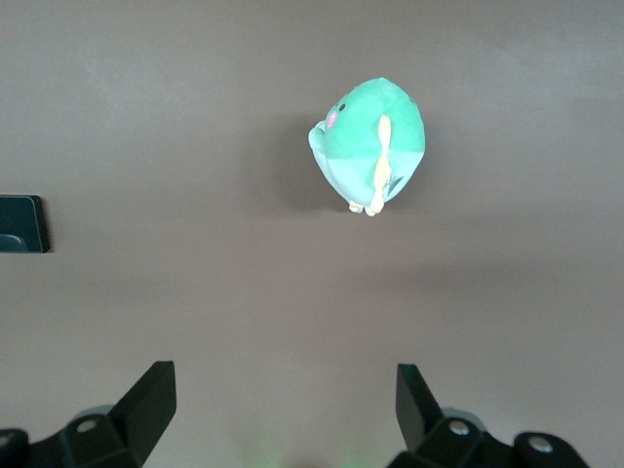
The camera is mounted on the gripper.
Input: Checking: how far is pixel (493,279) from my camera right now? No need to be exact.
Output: 58 centimetres from the camera.
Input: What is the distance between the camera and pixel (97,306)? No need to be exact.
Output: It's about 58 centimetres away.
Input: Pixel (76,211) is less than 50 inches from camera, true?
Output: yes
